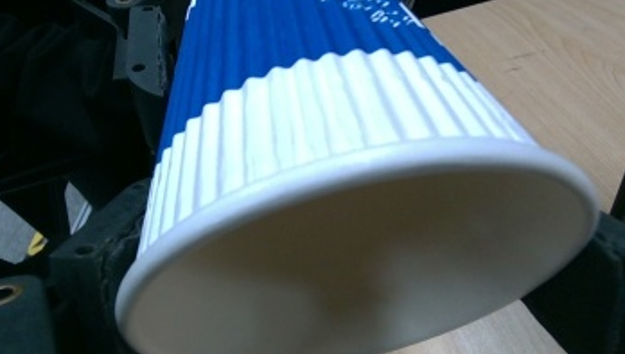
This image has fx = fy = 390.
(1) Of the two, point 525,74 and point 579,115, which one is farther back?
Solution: Point 525,74.
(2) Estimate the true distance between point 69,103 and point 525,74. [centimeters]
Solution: 40 centimeters.
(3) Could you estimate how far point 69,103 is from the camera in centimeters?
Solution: 33 centimeters.
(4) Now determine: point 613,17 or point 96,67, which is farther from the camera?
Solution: Point 613,17.
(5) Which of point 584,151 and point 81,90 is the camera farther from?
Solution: Point 81,90.
